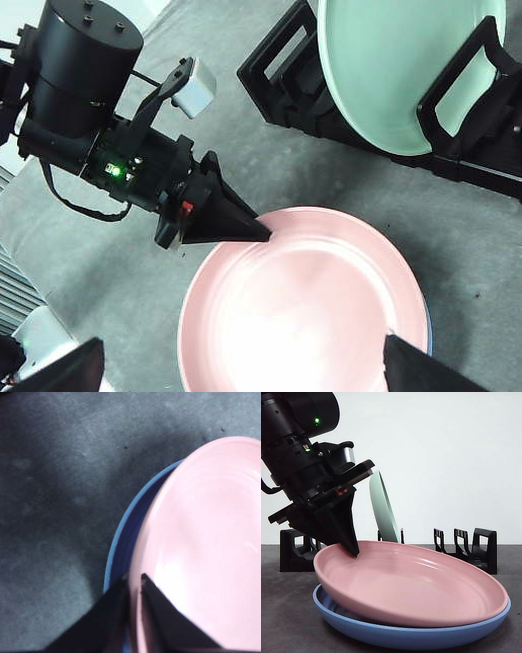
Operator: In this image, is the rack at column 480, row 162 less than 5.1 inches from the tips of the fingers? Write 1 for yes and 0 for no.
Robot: 0
